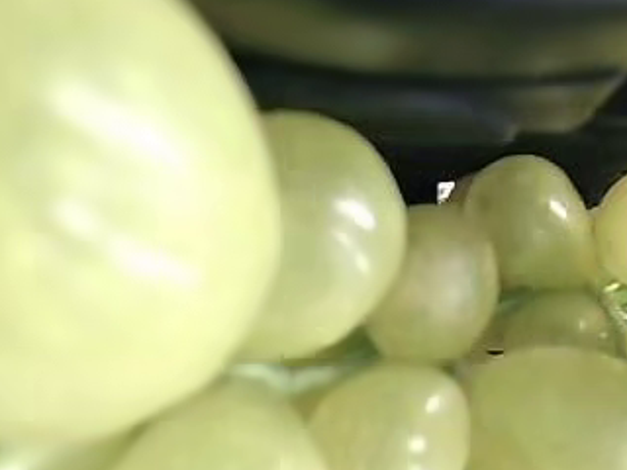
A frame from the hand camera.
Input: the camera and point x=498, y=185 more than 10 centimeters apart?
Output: no
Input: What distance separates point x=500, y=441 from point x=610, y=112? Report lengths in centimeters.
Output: ~4.1 centimeters
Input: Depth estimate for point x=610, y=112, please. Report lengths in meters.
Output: ~0.068 meters
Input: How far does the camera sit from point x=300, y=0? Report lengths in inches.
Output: ~2.2 inches
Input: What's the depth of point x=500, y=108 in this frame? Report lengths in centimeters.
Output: ~6.4 centimeters
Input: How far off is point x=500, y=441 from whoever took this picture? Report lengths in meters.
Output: ~0.066 meters
